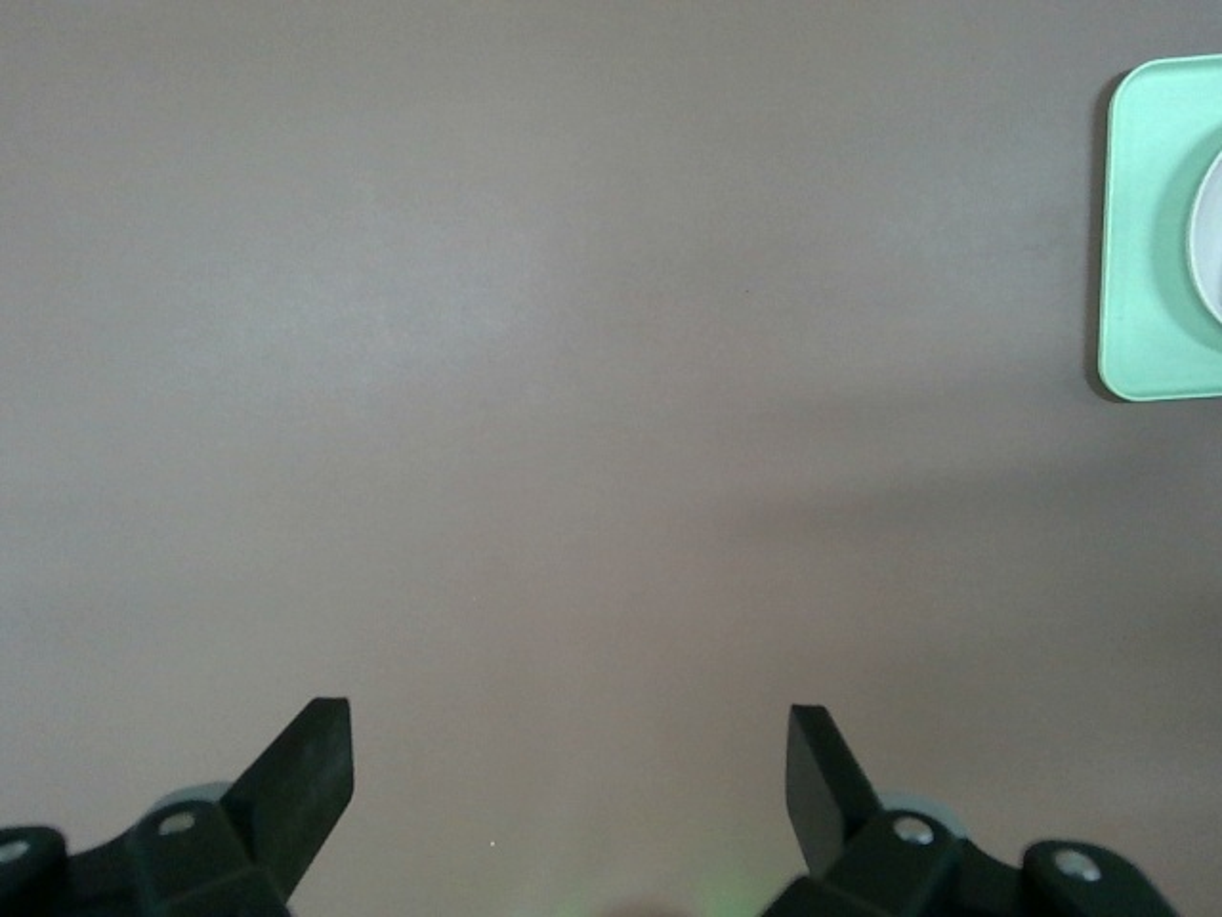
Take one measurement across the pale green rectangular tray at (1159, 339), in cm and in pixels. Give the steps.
True span ≈ 26.6 cm
Edges: (1159, 60), (1159, 398)
Span in the image = 398 − 60 = 338 px
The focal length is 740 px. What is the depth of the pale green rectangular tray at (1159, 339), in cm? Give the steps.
Depth = focal length × true span ÷ span in the image = 740 × 26.6 ÷ 338 = 58.2 cm
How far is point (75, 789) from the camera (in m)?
0.70
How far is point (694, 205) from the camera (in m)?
0.61
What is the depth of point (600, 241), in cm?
61.4
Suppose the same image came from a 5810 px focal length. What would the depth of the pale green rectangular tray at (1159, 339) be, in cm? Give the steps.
Depth = focal length × true span ÷ span in the image = 5810 × 26.6 ÷ 338 = 457.2 cm
